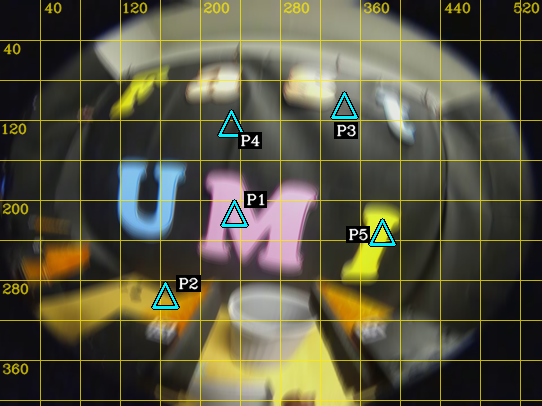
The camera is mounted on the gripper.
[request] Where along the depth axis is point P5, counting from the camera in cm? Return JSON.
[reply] {"value_cm": 53.6}
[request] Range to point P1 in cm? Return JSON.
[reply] {"value_cm": 55.2}
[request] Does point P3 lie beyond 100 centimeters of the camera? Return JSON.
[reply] {"value": false}
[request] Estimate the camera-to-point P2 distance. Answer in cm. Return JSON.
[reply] {"value_cm": 62.1}
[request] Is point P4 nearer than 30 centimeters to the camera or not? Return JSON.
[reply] {"value": false}
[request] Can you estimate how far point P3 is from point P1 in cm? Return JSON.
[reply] {"value_cm": 59.2}
